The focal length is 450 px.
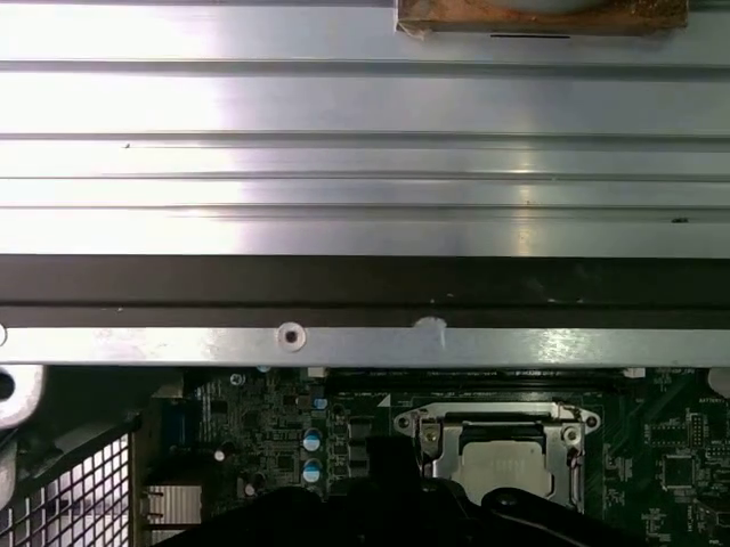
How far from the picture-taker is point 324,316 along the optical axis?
0.075 meters

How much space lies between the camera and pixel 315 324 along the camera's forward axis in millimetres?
75

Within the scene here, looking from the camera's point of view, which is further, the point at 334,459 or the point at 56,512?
the point at 334,459

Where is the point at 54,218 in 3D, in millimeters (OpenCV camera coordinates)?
(-169, -33, 245)

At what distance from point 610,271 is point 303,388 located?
0.570ft

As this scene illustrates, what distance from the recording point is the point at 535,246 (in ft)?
0.850

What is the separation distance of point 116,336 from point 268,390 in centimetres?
15.5

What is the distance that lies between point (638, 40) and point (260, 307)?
28.3cm

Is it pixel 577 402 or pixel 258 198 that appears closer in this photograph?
pixel 577 402

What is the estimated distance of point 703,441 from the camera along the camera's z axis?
0.226 metres

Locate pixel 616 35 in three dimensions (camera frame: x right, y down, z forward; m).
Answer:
(0.142, -0.136, 0.251)

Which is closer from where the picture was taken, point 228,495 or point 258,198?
point 228,495

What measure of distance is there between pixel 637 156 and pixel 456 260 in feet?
0.793

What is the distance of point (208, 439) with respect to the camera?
0.222 meters

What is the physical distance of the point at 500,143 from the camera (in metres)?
0.254

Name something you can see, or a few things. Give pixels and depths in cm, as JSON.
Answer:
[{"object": "cpu", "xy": [503, 465], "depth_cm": 21.6}]

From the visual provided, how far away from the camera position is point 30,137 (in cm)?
24.4

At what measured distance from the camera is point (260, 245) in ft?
0.842
